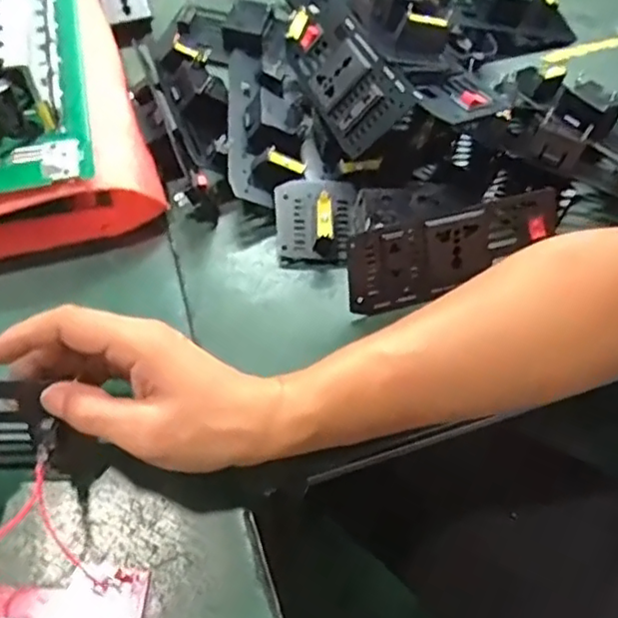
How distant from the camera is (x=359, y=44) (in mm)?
428

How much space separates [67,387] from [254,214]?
0.626ft

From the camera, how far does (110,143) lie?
0.413 metres

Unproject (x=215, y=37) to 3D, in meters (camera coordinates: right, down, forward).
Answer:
(-0.078, -0.226, 0.526)

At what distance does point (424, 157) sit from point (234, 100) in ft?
0.474

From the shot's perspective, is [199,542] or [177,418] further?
[199,542]

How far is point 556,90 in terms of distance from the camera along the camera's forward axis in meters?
0.507

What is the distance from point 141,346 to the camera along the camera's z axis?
0.296 metres

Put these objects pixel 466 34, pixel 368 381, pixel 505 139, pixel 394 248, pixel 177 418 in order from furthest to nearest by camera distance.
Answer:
pixel 466 34
pixel 505 139
pixel 394 248
pixel 368 381
pixel 177 418

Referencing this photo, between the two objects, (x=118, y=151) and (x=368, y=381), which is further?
(x=118, y=151)

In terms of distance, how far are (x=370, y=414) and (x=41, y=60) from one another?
30.1cm

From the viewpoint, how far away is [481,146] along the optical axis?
0.433 metres

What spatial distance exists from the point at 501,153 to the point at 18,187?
1.026ft

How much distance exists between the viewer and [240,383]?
0.319 meters

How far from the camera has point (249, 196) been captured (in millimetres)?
421

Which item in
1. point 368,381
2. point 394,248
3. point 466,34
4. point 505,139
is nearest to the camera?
point 368,381

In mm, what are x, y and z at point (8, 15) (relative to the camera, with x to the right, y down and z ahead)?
(-182, -178, 382)

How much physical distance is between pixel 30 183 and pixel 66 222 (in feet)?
0.195

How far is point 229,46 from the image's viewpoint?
1.705ft

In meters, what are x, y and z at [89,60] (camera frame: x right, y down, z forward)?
(-0.155, -0.175, 0.444)

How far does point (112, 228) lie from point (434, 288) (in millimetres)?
225

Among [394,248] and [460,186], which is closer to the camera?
[394,248]

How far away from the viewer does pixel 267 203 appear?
1.405ft
